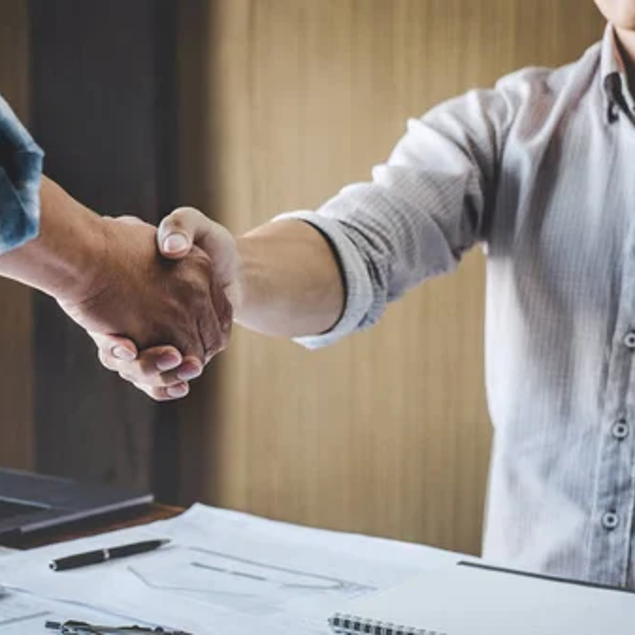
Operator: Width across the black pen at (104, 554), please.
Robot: Roughly 1.0cm.
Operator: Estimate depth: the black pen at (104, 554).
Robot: Roughly 158.9cm.
